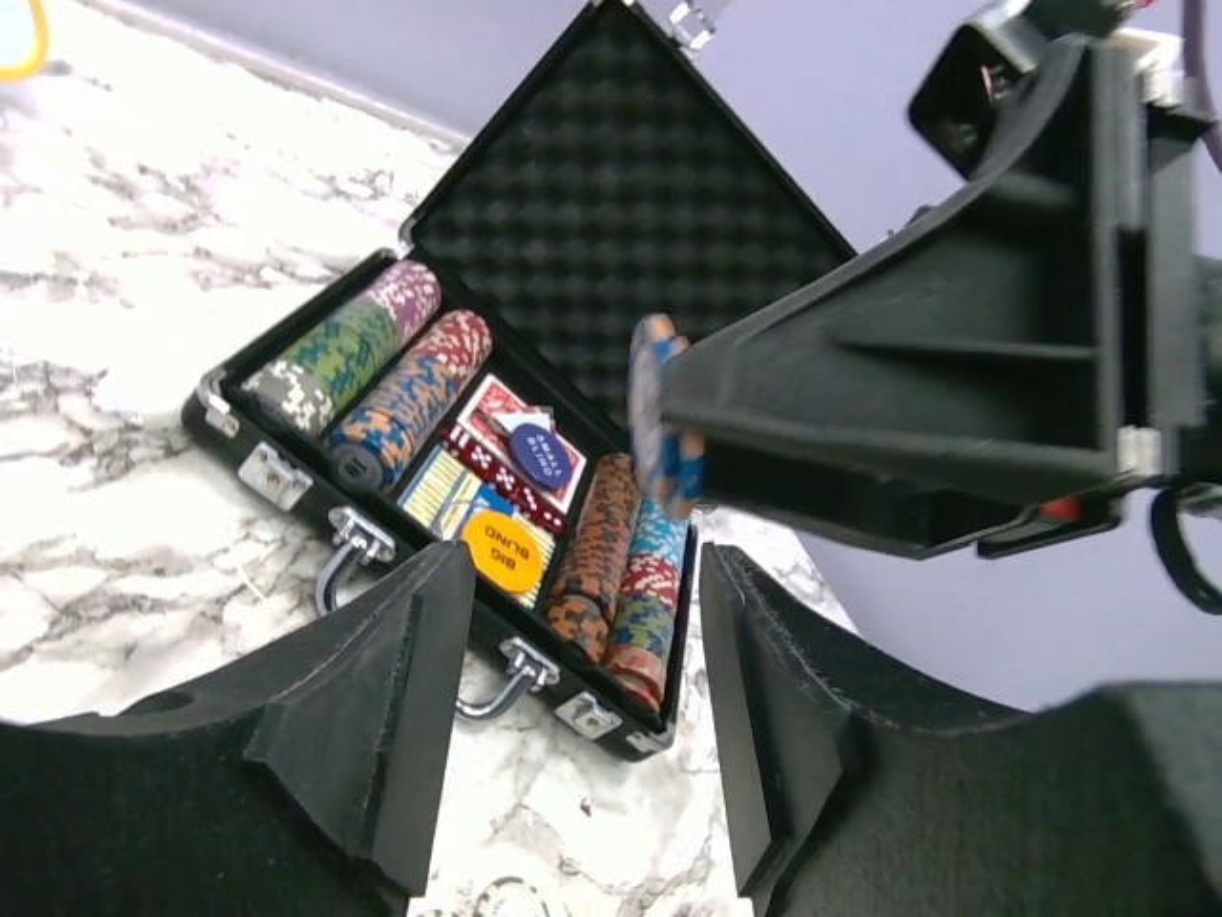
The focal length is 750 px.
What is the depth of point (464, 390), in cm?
47.5
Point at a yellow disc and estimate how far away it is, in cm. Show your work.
Location: (506, 554)
Edges: (470, 518), (535, 583)
Apparent span = √((535 - 470)² + (583 - 518)²) = 92 px
Physical span ≈ 4.8 cm
Distance from the camera = focal length × physical span / apparent span = 750 × 4.8 / 92 = 39.1 cm
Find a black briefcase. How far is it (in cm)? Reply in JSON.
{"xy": [617, 199], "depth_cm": 48.5}
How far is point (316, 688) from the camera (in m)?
0.08
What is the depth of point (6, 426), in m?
0.29
